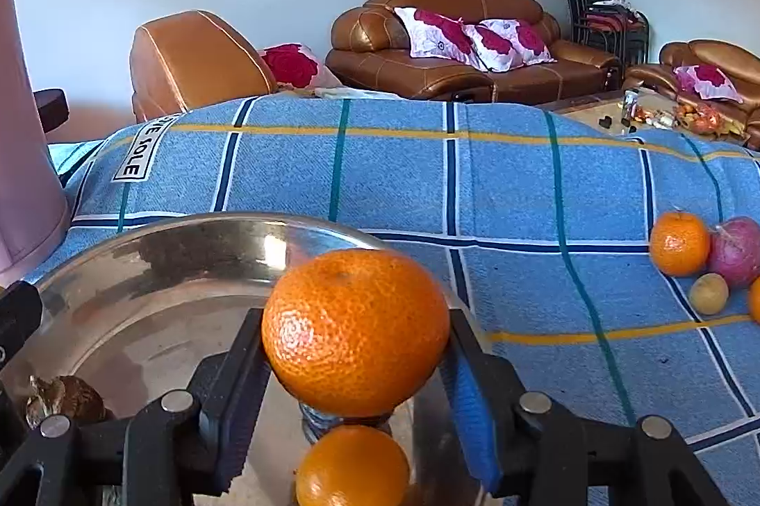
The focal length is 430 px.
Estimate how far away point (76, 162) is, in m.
0.36
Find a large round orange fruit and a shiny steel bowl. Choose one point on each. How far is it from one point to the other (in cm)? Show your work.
Large round orange fruit: pixel (353, 321), depth ≈ 9.2 cm
Shiny steel bowl: pixel (140, 306), depth ≈ 21.5 cm
Gap across the image ≈ 12.2 cm
Depth gap = 21.5 - 9.2 = 12.3 cm
Straight-line distance = sqrt(gap across the image^2 + depth gap^2) = sqrt(12.2^2 + 12.3^2) = 17.3 cm
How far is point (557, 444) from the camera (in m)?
0.06
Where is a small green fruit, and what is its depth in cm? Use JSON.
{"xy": [708, 296], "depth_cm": 19.0}
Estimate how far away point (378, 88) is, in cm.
213.3
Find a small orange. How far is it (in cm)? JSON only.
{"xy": [353, 478], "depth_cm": 11.8}
